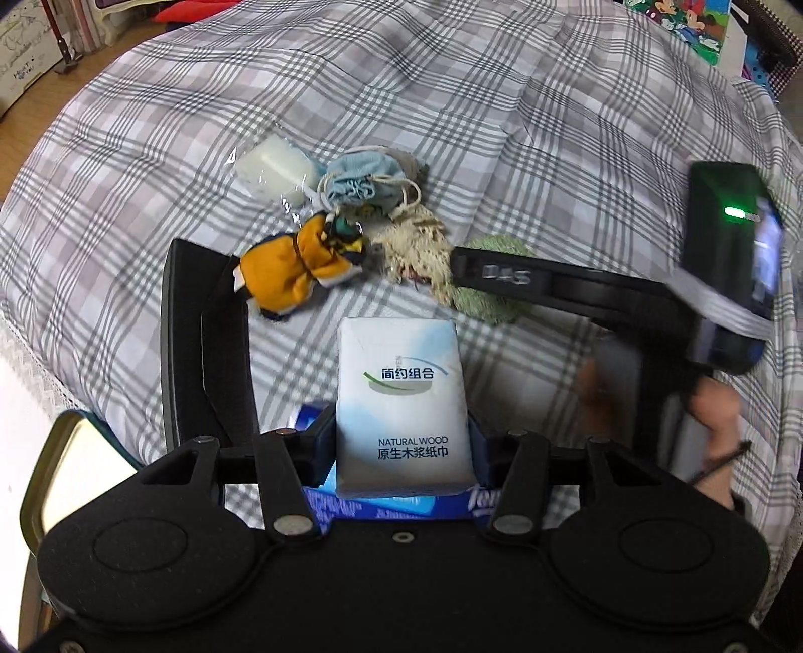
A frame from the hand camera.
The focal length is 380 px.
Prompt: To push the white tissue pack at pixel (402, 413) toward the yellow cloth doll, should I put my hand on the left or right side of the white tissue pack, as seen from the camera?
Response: Right

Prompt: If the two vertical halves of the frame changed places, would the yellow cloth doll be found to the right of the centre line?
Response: Yes

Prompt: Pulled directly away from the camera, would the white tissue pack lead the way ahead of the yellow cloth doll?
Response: No

